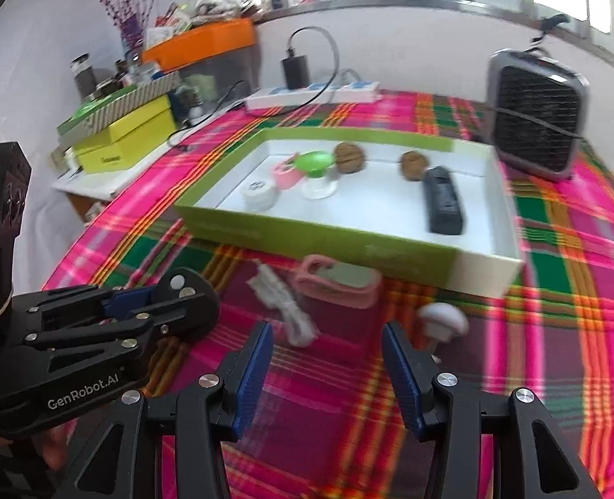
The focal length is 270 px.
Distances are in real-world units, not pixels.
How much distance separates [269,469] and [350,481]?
38 millimetres

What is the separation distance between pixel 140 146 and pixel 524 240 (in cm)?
58.6

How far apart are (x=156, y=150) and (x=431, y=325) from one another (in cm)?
53.6

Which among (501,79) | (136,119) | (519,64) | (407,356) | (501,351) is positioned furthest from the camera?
(136,119)

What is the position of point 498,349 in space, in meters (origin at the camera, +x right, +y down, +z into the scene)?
(0.104, 0.054, 0.116)

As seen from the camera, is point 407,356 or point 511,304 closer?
point 407,356

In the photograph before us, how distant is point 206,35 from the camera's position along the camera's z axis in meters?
0.412

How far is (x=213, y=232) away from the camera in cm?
20.1

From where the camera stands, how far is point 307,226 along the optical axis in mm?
154

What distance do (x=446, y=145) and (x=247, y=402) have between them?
248 millimetres

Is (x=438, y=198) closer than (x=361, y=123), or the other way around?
(x=438, y=198)

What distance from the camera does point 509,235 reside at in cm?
13.4

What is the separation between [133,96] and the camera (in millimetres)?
367

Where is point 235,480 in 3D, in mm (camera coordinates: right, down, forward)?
(-37, 110, 93)

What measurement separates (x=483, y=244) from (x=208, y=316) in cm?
18.7

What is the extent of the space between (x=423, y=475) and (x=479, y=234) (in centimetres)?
16.2

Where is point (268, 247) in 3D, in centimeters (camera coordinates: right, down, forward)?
(-2.6, -0.1, 18.6)

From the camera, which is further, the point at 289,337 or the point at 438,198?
the point at 438,198

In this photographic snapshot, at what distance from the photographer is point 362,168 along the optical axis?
0.826 ft

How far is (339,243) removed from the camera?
0.154 m

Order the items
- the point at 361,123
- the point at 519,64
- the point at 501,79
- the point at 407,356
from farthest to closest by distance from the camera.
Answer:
the point at 361,123 → the point at 501,79 → the point at 519,64 → the point at 407,356

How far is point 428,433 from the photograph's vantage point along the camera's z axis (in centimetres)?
5.9

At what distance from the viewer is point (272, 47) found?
0.553 meters
